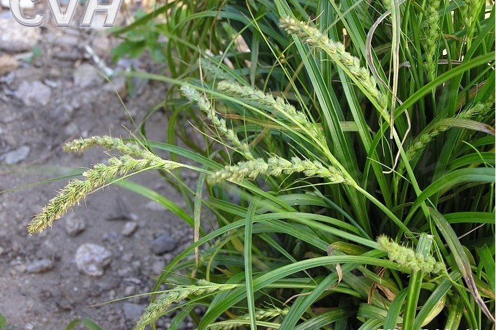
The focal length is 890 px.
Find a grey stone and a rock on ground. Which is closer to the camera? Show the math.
Grey stone: pixel (92, 259), depth ≈ 83.0 cm
Rock on ground: pixel (34, 93), depth ≈ 100.6 cm
Depths: 83.0 < 100.6
Closer: grey stone
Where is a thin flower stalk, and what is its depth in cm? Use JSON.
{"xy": [92, 183], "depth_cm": 55.0}
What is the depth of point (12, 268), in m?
0.81
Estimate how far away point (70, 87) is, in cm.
102.5
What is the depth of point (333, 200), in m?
0.69
